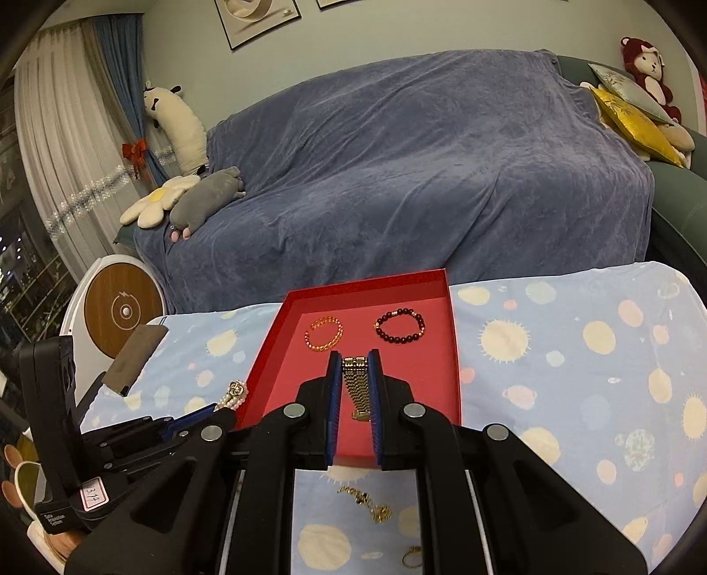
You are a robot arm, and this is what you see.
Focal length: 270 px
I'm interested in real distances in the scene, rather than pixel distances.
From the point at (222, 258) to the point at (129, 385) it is 65.5 centimeters.
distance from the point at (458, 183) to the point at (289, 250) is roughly 57.4 centimeters
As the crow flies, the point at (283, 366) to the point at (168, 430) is 22.1 centimeters.
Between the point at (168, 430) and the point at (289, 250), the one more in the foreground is the point at (168, 430).
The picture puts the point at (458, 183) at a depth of 70.3 centimeters.
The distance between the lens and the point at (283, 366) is 36.2 centimeters.
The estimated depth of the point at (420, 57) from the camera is 92.7 centimeters.
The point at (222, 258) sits 97.3 centimeters from the camera.
